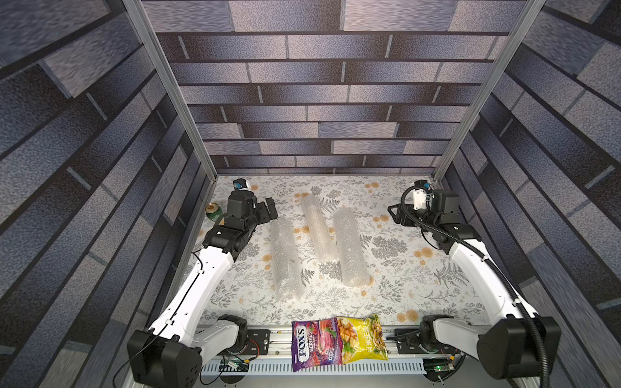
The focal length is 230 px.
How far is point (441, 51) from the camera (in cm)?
82.9
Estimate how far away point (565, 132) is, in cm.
62.4
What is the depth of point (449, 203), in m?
0.605
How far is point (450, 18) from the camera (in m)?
0.760
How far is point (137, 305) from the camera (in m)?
0.741
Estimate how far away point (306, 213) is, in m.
1.023
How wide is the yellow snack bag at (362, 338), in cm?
13.8
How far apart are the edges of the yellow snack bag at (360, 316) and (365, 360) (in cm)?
11.9
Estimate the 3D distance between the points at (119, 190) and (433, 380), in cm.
107.2
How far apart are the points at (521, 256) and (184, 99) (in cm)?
135.1
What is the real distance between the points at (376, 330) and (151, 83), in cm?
111.6
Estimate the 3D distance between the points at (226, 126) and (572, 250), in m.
1.240
